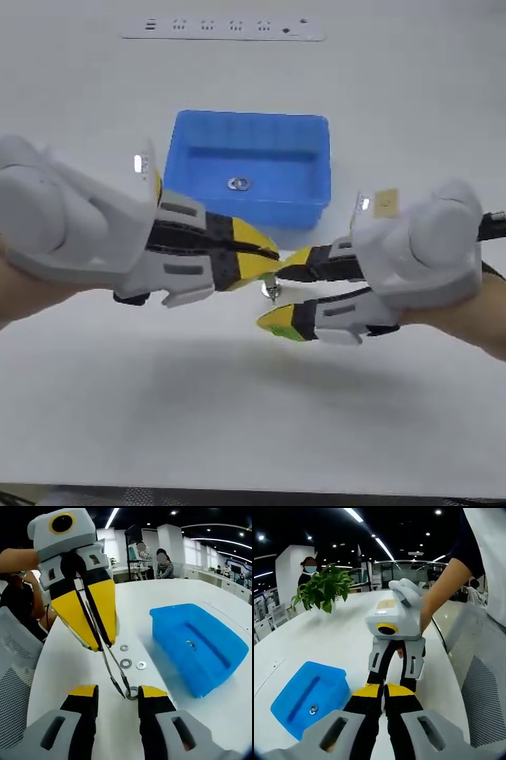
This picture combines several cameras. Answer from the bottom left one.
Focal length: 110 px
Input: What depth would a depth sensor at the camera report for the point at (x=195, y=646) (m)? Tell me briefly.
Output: Depth: 0.176 m.
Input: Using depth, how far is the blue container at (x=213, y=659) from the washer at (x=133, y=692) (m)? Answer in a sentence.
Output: They're about 0.149 m apart.
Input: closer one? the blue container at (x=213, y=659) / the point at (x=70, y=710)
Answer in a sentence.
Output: That's the point at (x=70, y=710).
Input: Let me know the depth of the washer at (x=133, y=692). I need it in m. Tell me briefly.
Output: 0.129 m or so.
